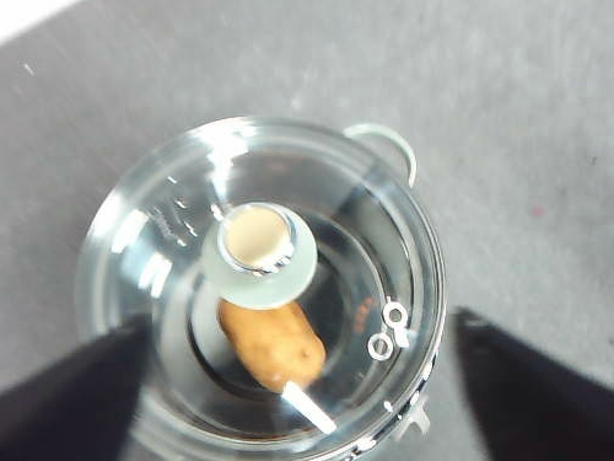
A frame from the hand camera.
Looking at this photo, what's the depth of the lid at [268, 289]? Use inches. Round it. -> The lid at [268, 289] lies at roughly 13 inches from the camera.
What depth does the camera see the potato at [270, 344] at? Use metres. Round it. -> From where the picture was taken, the potato at [270, 344] is about 0.40 metres away.
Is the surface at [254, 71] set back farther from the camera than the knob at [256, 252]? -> Yes
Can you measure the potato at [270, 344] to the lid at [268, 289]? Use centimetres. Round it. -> Measured point to point, the potato at [270, 344] and the lid at [268, 289] are 8 centimetres apart.
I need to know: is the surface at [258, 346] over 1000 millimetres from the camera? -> No
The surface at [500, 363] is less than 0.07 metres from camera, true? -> No
